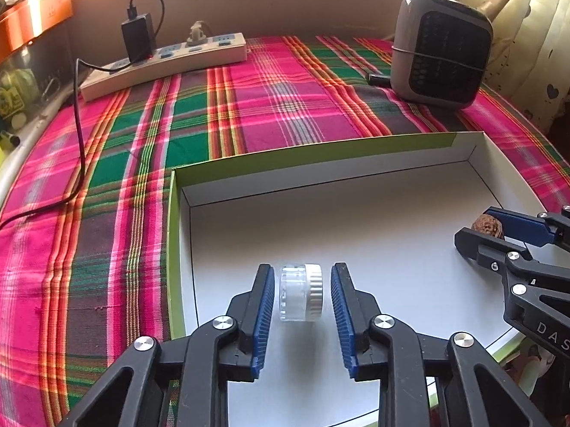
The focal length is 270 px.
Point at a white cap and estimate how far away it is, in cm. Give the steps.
Location: (300, 281)
Edge pixels: (279, 292), (322, 292)
Apparent size = 322 - 279 = 43 px
Physical size ≈ 1.8 cm
Distance = focal length · physical size / apparent size = 270 · 1.8 / 43 = 11.3 cm
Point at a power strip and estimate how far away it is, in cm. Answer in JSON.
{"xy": [219, 50], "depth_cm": 29.4}
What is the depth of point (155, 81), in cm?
28.8
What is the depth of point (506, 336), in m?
0.112
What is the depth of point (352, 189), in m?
0.177
